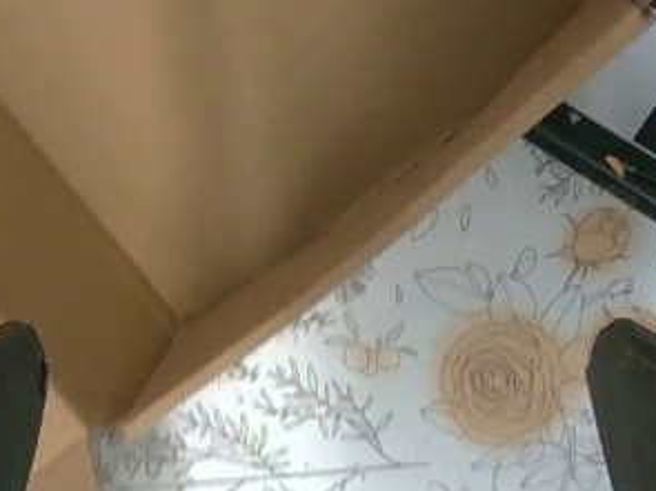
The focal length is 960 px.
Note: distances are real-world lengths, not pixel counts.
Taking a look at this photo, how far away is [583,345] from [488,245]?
4.5 centimetres

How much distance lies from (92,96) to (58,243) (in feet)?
0.16

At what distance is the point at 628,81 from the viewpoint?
281 millimetres

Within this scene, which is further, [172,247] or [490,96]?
[172,247]

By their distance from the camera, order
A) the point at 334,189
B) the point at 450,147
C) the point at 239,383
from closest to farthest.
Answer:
the point at 450,147 → the point at 334,189 → the point at 239,383

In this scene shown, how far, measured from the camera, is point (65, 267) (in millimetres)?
305

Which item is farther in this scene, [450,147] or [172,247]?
[172,247]

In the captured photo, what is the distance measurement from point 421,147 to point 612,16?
0.08 meters

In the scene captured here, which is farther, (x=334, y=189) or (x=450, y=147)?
(x=334, y=189)

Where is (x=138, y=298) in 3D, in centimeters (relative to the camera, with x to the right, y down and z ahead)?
(-6.3, 1.8, 32.2)

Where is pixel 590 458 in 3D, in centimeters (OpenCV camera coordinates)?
(8.6, 7.0, 31.6)

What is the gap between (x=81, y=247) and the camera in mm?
315

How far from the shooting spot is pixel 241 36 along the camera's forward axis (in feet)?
0.98

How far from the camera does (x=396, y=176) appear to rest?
29.0cm

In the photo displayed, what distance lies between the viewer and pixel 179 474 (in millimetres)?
337

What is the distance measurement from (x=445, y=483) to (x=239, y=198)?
0.12 meters

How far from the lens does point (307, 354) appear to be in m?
0.33

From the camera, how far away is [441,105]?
0.28 m

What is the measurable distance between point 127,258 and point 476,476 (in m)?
0.14

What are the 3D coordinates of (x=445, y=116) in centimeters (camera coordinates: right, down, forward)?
(3.5, -3.8, 28.5)

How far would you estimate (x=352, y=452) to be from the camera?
0.33 metres

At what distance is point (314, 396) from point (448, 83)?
0.378 feet

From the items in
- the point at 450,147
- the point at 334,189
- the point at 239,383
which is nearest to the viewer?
the point at 450,147
